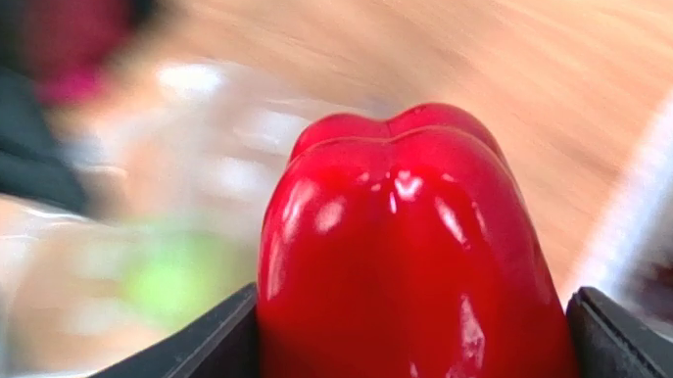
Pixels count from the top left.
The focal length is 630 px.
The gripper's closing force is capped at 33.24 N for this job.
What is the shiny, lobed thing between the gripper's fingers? A red bell pepper
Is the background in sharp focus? No, it's blurry.
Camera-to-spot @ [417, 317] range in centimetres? About 11.0 cm
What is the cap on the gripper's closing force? 33.24 N
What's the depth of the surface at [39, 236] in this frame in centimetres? About 67.0 cm
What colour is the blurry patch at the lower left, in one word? Green
